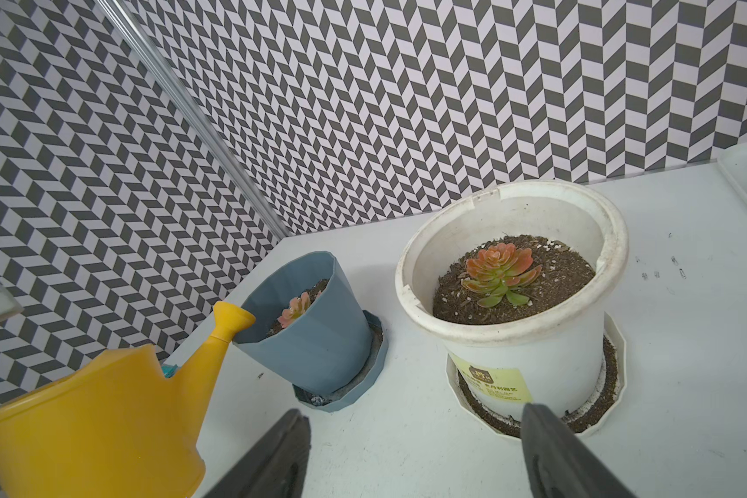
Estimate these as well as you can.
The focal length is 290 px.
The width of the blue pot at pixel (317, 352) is 160 mm.
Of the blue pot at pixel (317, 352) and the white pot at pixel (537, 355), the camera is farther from the blue pot.
